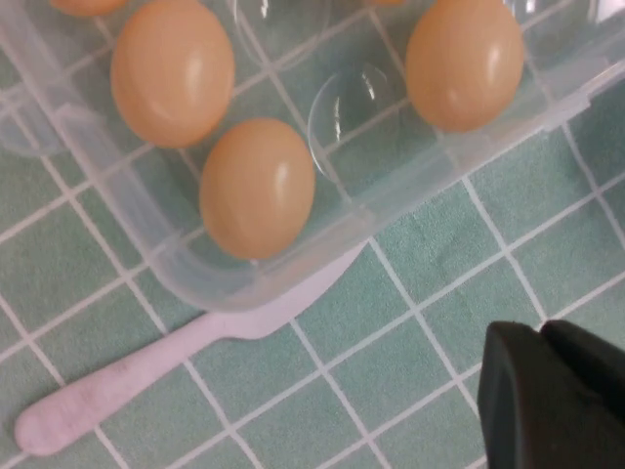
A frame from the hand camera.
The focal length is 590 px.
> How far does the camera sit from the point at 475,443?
27.5 cm
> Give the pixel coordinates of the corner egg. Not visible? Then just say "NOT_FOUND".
256,189
